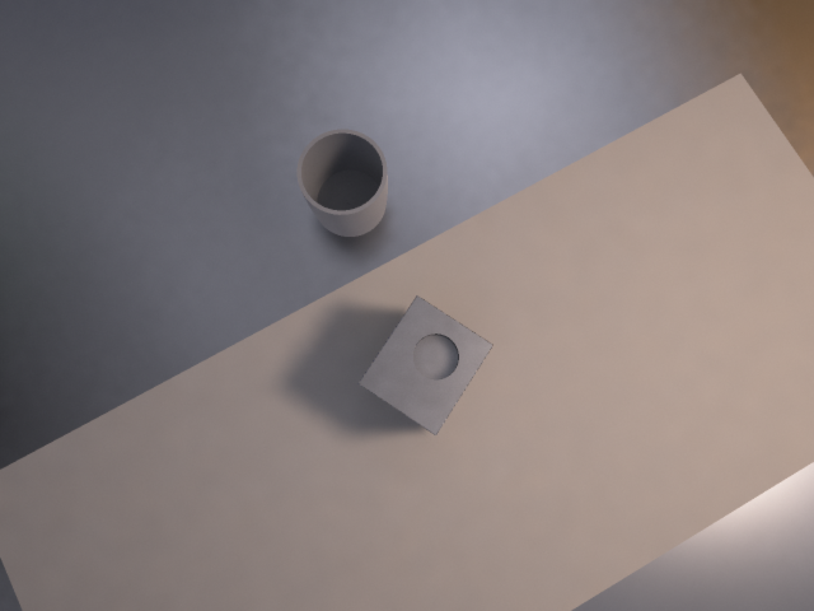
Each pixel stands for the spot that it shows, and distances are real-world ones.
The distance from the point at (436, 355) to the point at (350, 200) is 152 mm.
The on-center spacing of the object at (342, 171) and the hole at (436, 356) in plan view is 140 mm.
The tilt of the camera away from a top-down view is 9°.
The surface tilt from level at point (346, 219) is 89°.
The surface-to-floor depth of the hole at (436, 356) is 7 mm.
